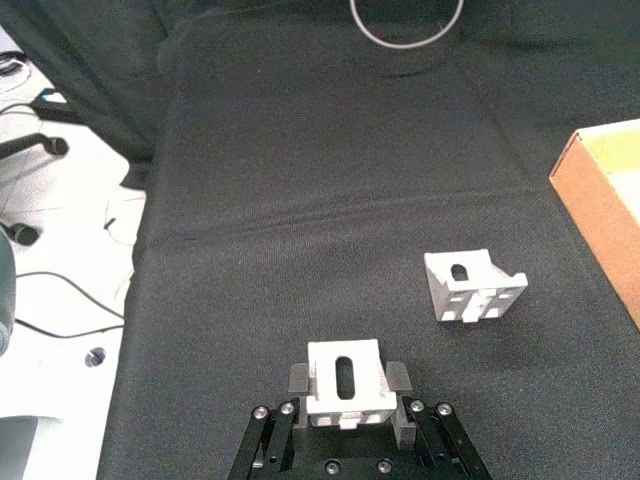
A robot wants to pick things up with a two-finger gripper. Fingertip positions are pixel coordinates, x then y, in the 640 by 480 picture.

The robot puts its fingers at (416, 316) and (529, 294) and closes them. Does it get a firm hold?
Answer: Yes

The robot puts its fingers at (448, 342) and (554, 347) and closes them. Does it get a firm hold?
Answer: No

